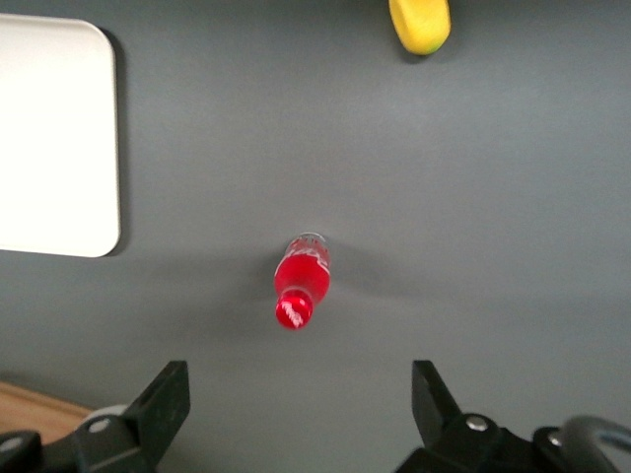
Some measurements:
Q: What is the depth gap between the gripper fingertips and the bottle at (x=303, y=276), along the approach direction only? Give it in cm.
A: 15.3 centimeters more.
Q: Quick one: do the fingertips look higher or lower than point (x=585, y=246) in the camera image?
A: The fingertips are lower in the camera image.
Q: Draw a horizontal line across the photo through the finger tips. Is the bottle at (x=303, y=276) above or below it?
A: The bottle at (x=303, y=276) appears above the finger tips in the photo.
